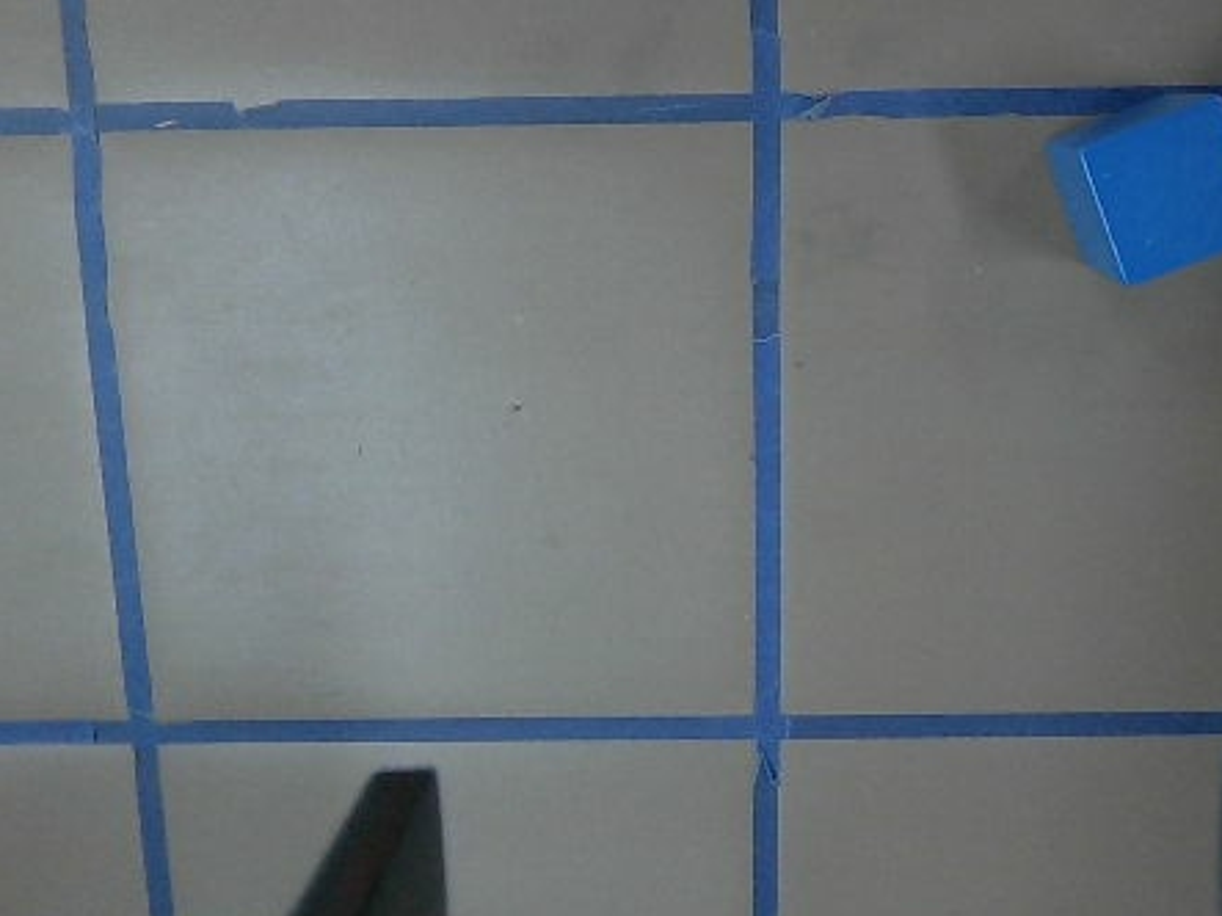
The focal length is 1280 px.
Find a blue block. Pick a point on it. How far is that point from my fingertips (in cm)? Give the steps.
Where the fingertips would meet: pixel (823, 794), depth ≈ 16.0 cm
Blue block: pixel (1154, 177), depth ≈ 40.5 cm
Forward = object depth - fingertip depth = 40.5 - 16.0 = 24.5 cm
Right of the fingertips ≈ 12.3 cm
Down from the fingertips ≈ -10.7 cm
Total distance = √(forward² + right² + down²) = √(24.5² + 12.3² + (-10.7)²) = 29.4 cm
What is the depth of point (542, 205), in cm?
46.0
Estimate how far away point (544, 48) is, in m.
0.450
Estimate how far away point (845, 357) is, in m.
0.469
